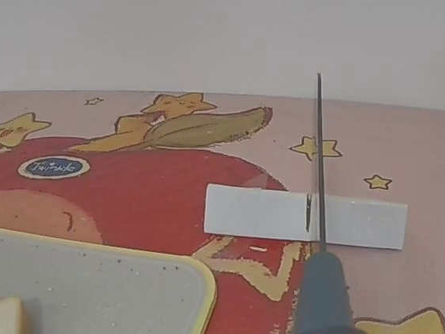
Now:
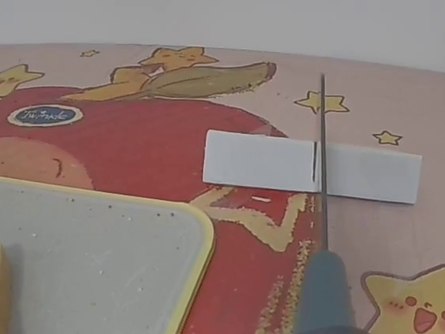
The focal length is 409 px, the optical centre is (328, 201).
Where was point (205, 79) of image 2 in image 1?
[205, 127]
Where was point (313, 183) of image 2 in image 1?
[307, 232]
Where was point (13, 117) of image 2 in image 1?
[23, 169]
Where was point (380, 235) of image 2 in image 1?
[370, 281]
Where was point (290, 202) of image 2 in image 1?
[285, 251]
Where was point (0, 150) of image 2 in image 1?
[13, 203]
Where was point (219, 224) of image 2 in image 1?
[220, 275]
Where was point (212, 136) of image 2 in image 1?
[212, 189]
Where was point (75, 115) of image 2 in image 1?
[82, 167]
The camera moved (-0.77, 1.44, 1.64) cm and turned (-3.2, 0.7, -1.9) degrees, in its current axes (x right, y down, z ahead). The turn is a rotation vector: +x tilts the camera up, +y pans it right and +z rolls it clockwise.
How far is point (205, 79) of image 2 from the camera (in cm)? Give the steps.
Match in image 1: (205, 127)
Lens distortion: too large to triangulate
Depth by eye ≈ 33.6 cm
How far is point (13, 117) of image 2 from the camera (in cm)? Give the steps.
Match in image 1: (23, 169)
Lens distortion: too large to triangulate
Depth by eye ≈ 26.3 cm
